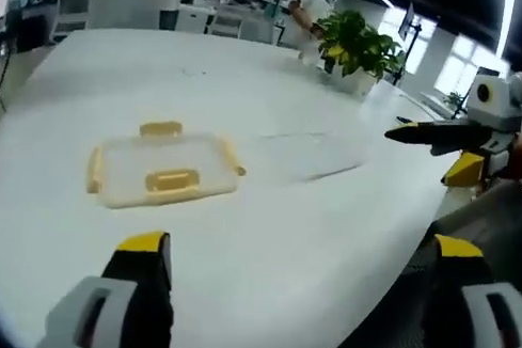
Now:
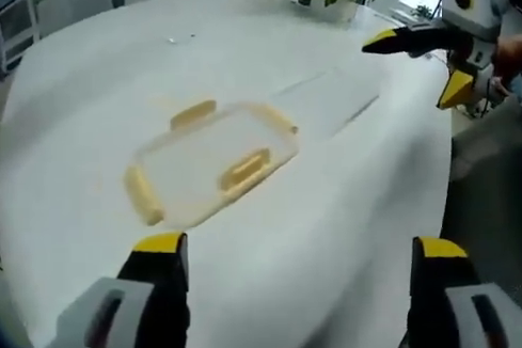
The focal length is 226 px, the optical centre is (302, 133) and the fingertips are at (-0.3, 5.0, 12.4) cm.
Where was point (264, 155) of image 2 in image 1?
[191, 175]
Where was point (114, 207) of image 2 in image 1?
[72, 168]
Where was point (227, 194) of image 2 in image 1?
[150, 195]
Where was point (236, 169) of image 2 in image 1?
[162, 176]
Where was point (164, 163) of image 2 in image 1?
[122, 157]
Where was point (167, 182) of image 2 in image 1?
[116, 170]
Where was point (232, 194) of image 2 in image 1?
[154, 197]
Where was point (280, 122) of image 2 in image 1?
[230, 159]
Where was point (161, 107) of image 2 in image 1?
[146, 118]
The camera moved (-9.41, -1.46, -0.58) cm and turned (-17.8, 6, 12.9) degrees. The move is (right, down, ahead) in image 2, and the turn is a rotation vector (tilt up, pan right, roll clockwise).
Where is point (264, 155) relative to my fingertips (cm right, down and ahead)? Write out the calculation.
Same point in image 1: (191, 175)
Lens distortion: too large to triangulate
Depth: about 21.1 cm
Right of the camera = (x - centre x) * depth / focal length = (264 - 302) * 21.1 / 226 = -3.5 cm
Down from the camera = (y - centre y) * depth / focal length = (155 - 133) * 21.1 / 226 = 2.1 cm
From the fingertips = (right, down, depth) - fingertips = (-3.5, 2.1, 21.1) - (-0.3, 5.0, 12.4) = (-3.2, -2.9, 8.7) cm
Is that point where the fingertips would close? no
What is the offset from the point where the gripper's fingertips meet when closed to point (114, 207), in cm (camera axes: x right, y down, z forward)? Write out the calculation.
Same point in image 1: (72, 168)
Lens distortion: too large to triangulate
Depth: about 15.1 cm
Right of the camera: about -18.0 cm
Down from the camera: about 7.1 cm
From the fingertips = (right, down, depth) - fingertips = (-18.0, 7.1, 15.1) - (-0.3, 5.0, 12.4) = (-17.7, 2.1, 2.7) cm
Is that point where the fingertips would close? no
